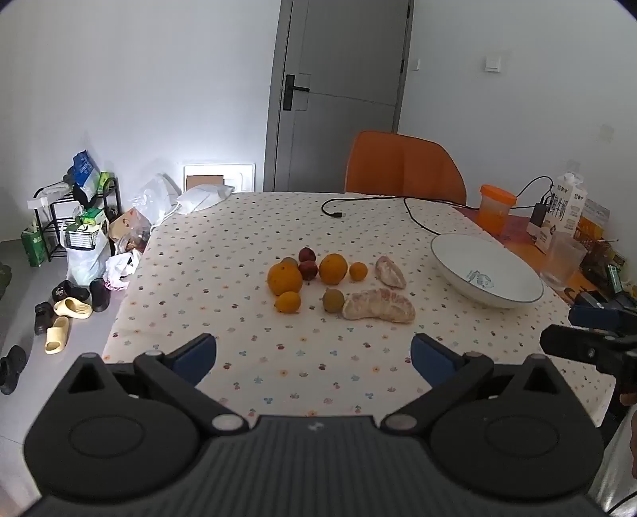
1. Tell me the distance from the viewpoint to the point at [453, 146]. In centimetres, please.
135 cm
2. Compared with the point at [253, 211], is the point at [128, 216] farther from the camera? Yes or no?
yes
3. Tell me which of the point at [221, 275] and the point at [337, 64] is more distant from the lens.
the point at [337, 64]
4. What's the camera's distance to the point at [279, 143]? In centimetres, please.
174 cm
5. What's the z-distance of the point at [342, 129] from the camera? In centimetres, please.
178 cm
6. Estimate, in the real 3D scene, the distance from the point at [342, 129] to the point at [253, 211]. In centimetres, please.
147 cm
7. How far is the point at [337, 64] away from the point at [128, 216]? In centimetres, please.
161 cm
